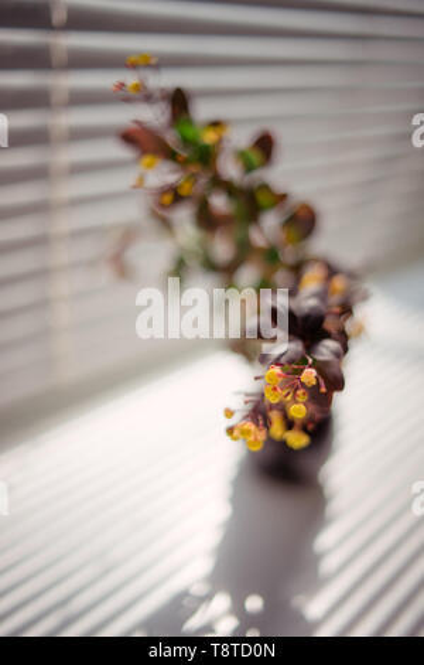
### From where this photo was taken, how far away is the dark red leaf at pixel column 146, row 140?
That's 34.3 cm.

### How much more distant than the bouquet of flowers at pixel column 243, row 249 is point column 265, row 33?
Estimated 9.5 cm.

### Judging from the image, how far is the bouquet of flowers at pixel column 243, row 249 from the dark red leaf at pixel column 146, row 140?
I'd say 7.7 cm.

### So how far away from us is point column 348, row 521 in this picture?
The camera is 42.7 cm from point column 348, row 521.

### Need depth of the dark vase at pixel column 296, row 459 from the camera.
Looks like 43.9 cm.

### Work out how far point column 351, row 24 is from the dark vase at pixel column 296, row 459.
They're about 31.5 cm apart.

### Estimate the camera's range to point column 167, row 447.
Close to 47.8 cm.

